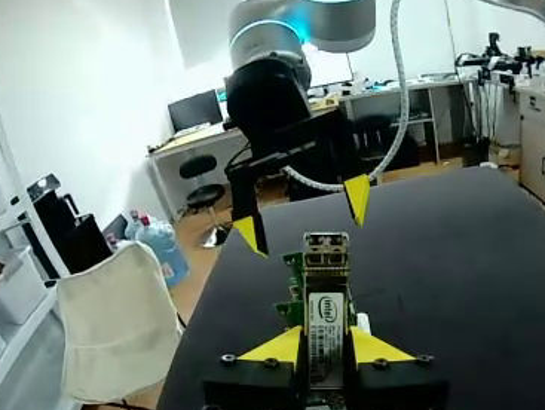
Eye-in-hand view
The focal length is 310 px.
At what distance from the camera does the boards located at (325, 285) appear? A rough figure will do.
0.1 m.
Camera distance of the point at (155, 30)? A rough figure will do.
2.9 m.
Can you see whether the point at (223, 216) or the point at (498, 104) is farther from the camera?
The point at (223, 216).
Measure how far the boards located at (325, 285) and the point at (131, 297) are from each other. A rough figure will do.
1.2 m.
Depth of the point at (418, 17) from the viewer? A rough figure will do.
2.3 m.
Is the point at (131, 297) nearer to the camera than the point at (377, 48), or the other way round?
The point at (131, 297).
